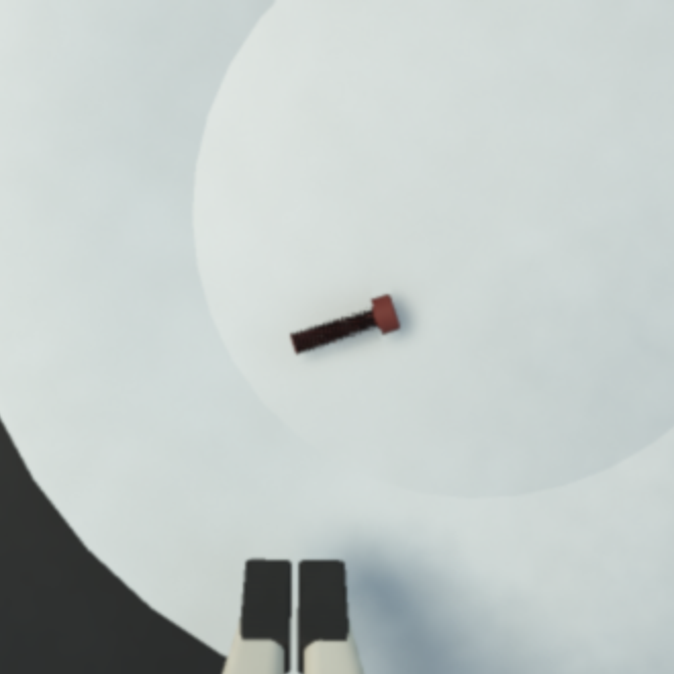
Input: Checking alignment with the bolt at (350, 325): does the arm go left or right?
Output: right
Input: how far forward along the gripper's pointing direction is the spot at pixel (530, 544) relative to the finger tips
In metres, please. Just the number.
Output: 0.025
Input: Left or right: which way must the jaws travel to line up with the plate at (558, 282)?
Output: right
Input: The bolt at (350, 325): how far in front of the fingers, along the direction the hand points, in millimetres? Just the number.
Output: 38
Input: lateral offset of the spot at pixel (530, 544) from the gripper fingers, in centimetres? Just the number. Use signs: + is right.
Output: 5.1
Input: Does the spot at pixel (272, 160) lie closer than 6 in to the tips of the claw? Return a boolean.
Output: True
